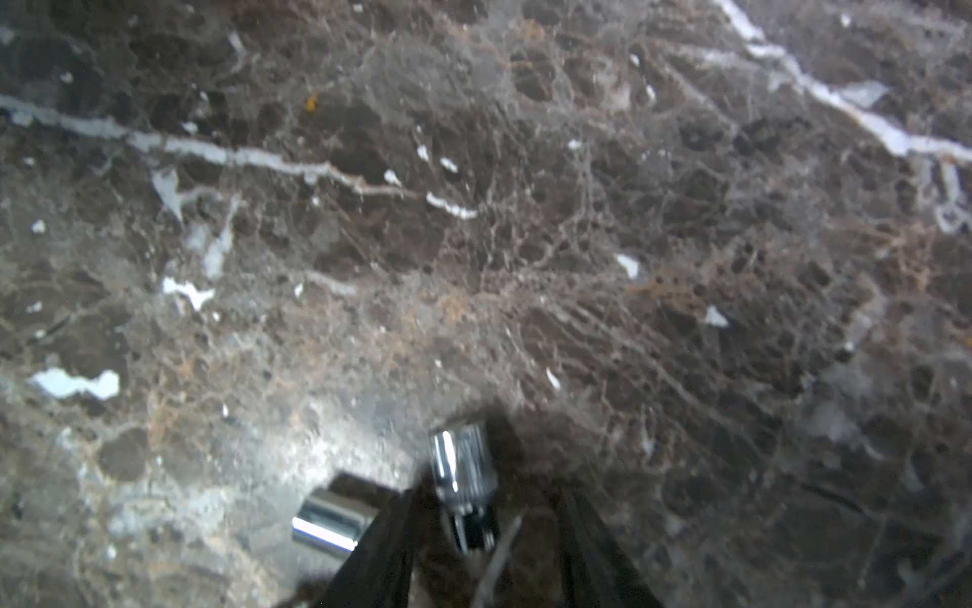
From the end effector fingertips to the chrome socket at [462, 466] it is 1.5 cm.
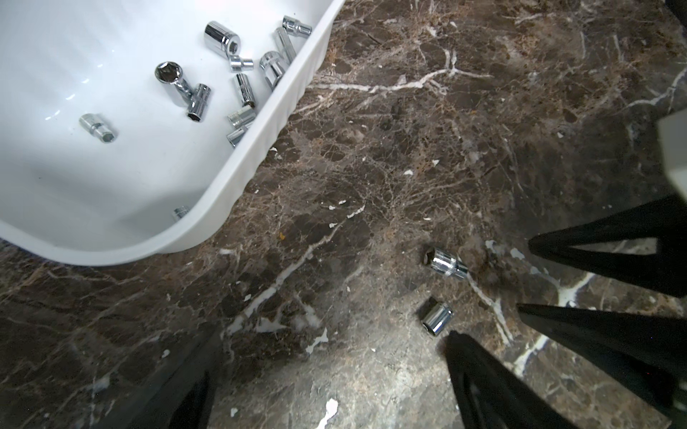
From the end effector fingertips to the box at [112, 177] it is 18.4 cm.
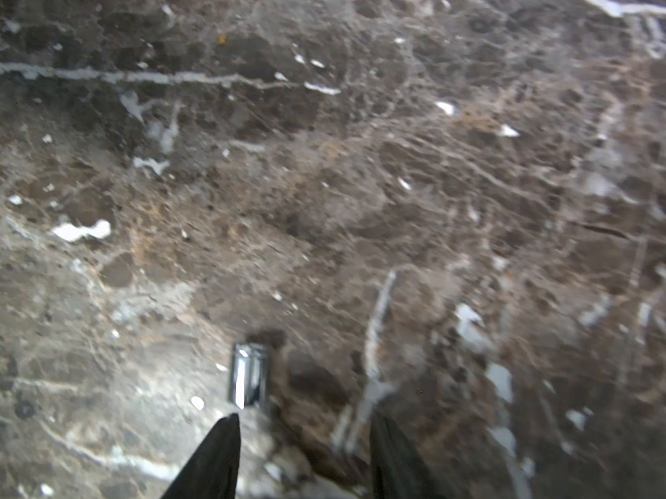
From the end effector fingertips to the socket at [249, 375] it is 2.6 cm.
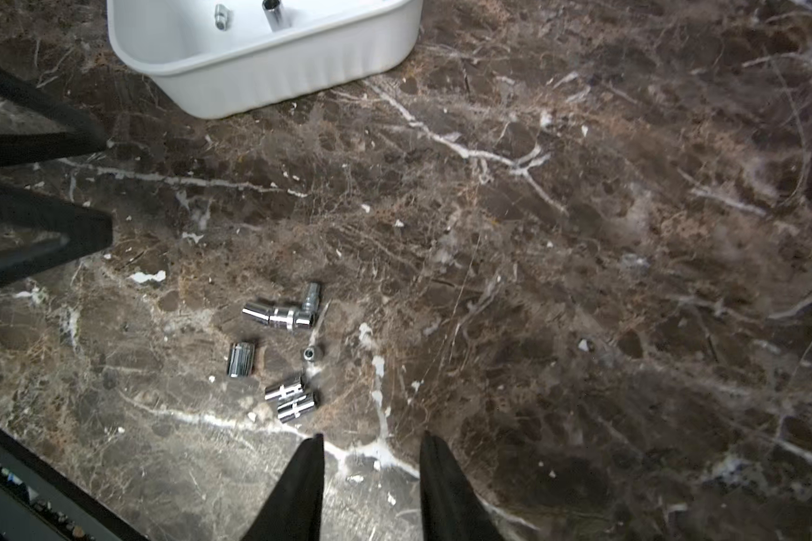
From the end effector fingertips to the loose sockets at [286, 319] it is 13.7 cm.
